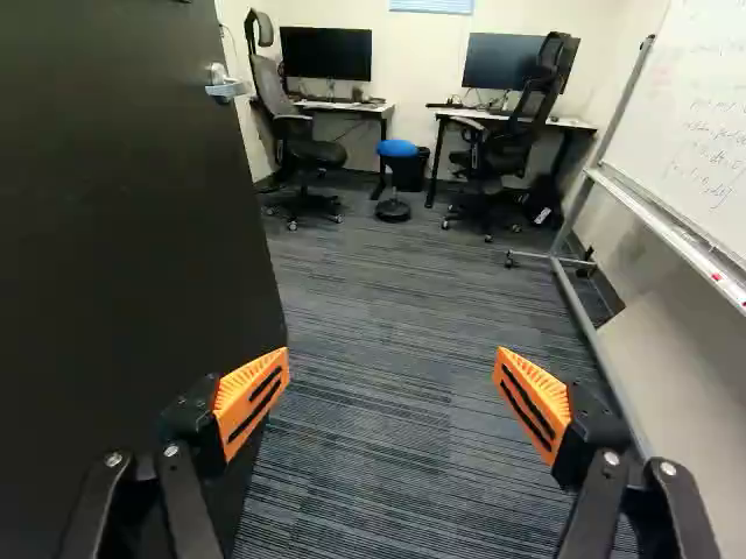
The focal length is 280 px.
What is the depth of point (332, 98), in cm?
263.0
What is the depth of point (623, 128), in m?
1.293
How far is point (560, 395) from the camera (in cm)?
13.3
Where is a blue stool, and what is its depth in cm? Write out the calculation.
Position in the image: (398, 149)
Edge pixels: (396, 221), (397, 140)
Size in the image = √((397 - 396)² + (221 - 140)²) = 81 px
Real size ≈ 60.5 cm
Depth = focal length × real size / size in the image = 280 × 60.5 / 81 = 209.1 cm
